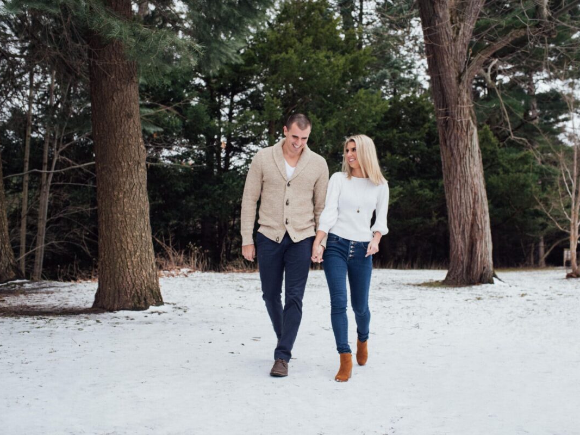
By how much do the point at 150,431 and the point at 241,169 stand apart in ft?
52.4

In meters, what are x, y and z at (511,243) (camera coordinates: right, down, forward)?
(9.80, 1.16, 25.02)

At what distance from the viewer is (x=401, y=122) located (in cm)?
2112

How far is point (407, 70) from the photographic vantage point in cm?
2176

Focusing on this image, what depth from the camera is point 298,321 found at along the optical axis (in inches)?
157

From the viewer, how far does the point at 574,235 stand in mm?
11733

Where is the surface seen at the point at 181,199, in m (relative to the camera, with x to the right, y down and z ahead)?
(-3.47, -0.58, 18.40)

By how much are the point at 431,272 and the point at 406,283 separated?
374cm

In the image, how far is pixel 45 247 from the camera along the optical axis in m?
17.1

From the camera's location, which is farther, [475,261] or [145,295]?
[475,261]

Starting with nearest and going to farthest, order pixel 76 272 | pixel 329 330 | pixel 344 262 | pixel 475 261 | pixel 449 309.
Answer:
1. pixel 344 262
2. pixel 329 330
3. pixel 449 309
4. pixel 475 261
5. pixel 76 272

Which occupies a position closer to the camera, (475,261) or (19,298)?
(19,298)

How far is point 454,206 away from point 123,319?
6.44 meters

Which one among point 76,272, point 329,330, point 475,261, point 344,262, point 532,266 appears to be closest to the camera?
point 344,262

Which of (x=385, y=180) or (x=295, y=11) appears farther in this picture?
(x=295, y=11)

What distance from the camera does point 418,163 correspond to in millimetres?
21841

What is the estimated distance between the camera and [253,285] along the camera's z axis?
989 cm

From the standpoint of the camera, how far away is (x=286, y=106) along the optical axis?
18.5 m

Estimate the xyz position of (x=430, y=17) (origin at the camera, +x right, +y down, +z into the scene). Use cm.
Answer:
(251, -358, 1015)

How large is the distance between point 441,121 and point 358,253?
694cm

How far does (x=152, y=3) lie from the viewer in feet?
25.7

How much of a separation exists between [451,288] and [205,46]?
571 centimetres

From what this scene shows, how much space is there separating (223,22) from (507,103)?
1324 cm
